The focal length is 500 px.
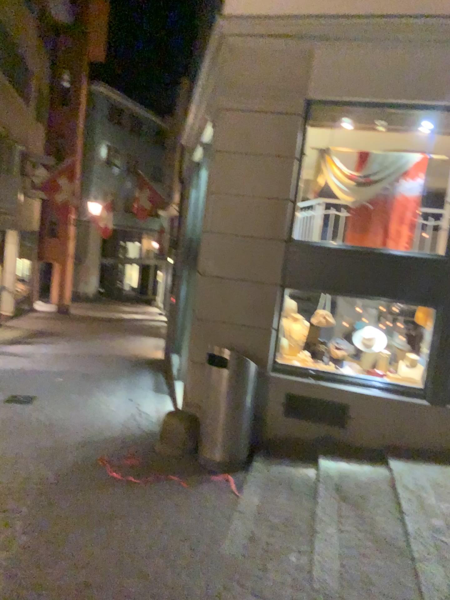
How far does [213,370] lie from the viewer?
4867mm

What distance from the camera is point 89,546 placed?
10.6ft

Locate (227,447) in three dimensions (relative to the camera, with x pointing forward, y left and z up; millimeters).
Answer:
(4730, -31, -1467)

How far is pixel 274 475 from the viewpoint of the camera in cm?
457

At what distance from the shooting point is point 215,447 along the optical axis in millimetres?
4738

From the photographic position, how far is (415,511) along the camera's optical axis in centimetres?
377

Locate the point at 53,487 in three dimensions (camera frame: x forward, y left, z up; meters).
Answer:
(4.12, 1.41, -1.61)

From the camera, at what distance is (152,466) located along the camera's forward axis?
4.64 m

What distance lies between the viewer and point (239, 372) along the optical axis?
4.76m

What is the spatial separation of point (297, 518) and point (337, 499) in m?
0.49

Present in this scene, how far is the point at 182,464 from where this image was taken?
186 inches

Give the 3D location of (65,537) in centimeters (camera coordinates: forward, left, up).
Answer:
(335, 107, -164)

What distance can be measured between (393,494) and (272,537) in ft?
4.20

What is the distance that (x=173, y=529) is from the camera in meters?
3.50
